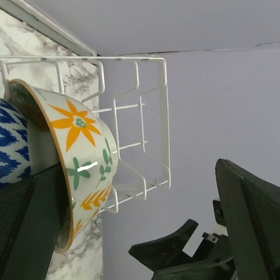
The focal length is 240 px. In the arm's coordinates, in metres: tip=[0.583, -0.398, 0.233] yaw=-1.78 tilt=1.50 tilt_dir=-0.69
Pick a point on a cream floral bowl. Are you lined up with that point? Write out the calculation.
Cream floral bowl: pixel (82, 149)
Where the gripper would land, going straight down: (104, 165)
Offset right in the image: about -0.018 m
Offset up in the image: about 0.007 m
Image right, in the arm's axes = (cos(yaw), sin(yaw)) = (cos(-1.78), sin(-1.78)) = (-0.208, -0.978)
Image up, in the arm's axes = (-sin(yaw), cos(yaw)) = (0.978, -0.208)
Move = offset right * image right + offset up * image up = -0.018 * (-0.208, -0.978) + 0.007 * (0.978, -0.208) = (0.011, 0.016) m
Goal = tip + move = (0.583, -0.398) + (0.011, 0.016) = (0.594, -0.382) m
Length of the move = sqrt(0.011^2 + 0.016^2) = 0.019 m
Lined up (within 0.02 m)? 0.019 < 0.02, so yes
